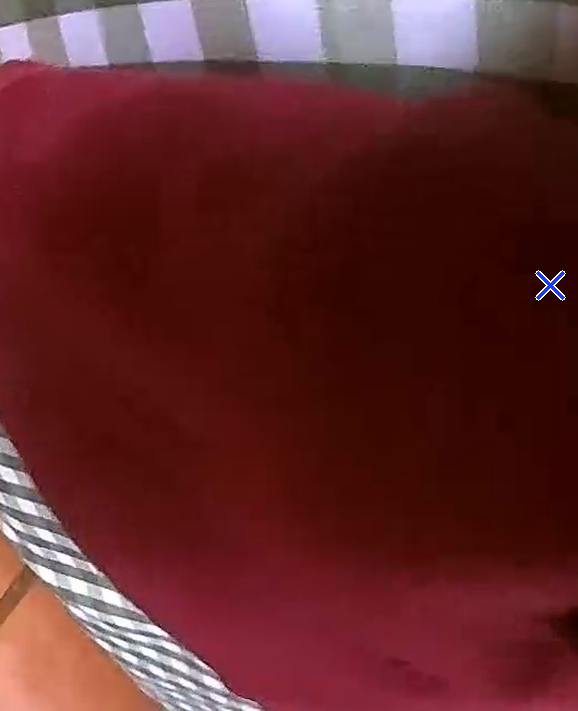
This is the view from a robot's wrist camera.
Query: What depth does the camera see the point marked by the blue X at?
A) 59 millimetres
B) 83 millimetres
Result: B
